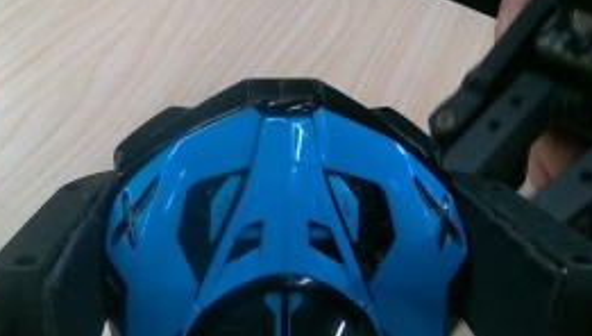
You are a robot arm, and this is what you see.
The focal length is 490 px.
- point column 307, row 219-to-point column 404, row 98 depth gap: 25.8 cm
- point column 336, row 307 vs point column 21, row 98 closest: point column 336, row 307
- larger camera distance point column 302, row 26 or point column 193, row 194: point column 302, row 26
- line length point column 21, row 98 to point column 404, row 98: 23.8 cm
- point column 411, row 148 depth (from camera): 8.3 cm
